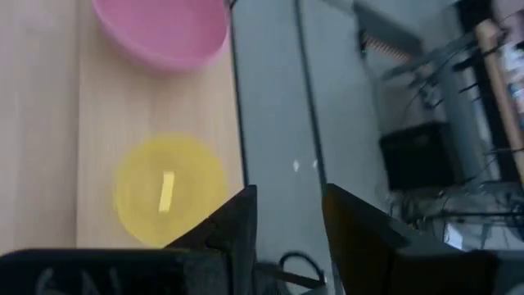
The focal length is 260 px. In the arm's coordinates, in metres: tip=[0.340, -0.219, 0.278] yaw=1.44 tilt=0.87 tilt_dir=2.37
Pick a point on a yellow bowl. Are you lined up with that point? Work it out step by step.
Yellow bowl: pixel (169, 189)
Going straight down, the gripper lands at: (149, 217)
Offset right in the picture ≈ 0.018 m
Offset up in the picture ≈ 0.033 m
Picture right, in the arm's axes = (cos(yaw), sin(yaw)) = (cos(1.44), sin(1.44)) = (0.130, 0.991)
Picture up, in the arm's axes = (-sin(yaw), cos(yaw)) = (-0.991, 0.130)
Move = offset right * picture right + offset up * picture up = 0.018 * (0.130, 0.991) + 0.033 * (-0.991, 0.130) = (-0.030, 0.022) m
New position = tip + move = (0.340, -0.219) + (-0.030, 0.022) = (0.310, -0.197) m
Length of the move = sqrt((-0.030)^2 + 0.022^2) = 0.037 m
Lined up (within 0.02 m)? 0.037 >= 0.02, so no
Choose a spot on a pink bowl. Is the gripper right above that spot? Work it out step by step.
Pink bowl: pixel (169, 32)
Going straight down, the gripper lands at: (149, 217)
Offset right in the picture ≈ -0.009 m (measured in the arm's xy plane; from this camera angle, the point appears right of the landing spot)
Offset up in the picture ≈ 0.232 m
Picture right, in the arm's axes = (cos(yaw), sin(yaw)) = (cos(1.44), sin(1.44)) = (0.130, 0.991)
Picture up, in the arm's axes = (-sin(yaw), cos(yaw)) = (-0.991, 0.130)
Move = offset right * picture right + offset up * picture up = -0.009 * (0.130, 0.991) + 0.232 * (-0.991, 0.130) = (-0.231, 0.021) m
New position = tip + move = (0.340, -0.219) + (-0.231, 0.021) = (0.109, -0.198) m
Length of the move = sqrt((-0.231)^2 + 0.021^2) = 0.232 m
Lined up (within 0.02 m)? 0.232 >= 0.02, so no
